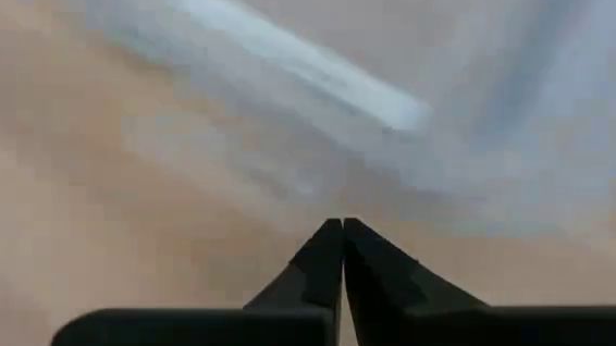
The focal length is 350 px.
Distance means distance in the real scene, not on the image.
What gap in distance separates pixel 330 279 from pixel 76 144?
129 millimetres

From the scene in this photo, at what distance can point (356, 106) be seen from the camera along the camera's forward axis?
0.463ft

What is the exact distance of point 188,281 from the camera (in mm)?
136

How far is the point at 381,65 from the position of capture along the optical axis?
0.14 m

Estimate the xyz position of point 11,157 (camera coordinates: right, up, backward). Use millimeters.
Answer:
(-121, 6, -144)

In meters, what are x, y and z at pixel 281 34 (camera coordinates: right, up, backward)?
(-0.011, 0.057, -0.144)

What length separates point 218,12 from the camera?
14.7 centimetres

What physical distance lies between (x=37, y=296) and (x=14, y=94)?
84 millimetres

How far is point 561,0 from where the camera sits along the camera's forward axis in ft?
0.46

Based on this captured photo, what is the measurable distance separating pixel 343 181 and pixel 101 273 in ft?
0.33

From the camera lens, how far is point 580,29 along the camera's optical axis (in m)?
0.14

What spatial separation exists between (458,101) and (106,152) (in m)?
0.14

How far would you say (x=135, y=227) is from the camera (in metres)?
0.14

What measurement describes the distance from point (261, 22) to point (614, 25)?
142 mm

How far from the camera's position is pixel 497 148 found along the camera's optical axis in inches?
5.38

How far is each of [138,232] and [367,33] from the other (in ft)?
0.40

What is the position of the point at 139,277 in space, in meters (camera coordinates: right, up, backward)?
(-0.065, -0.041, -0.136)

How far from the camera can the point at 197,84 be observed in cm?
14.5
